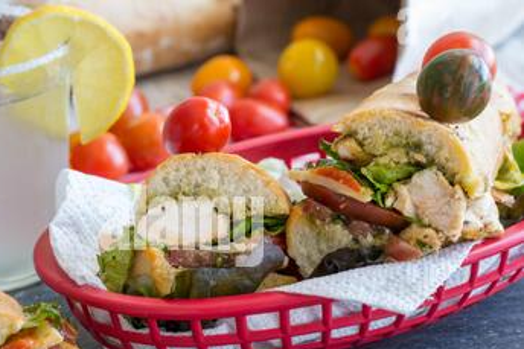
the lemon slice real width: 2.2 inches
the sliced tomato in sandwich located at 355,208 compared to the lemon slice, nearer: the sliced tomato in sandwich
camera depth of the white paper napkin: 22.3 inches
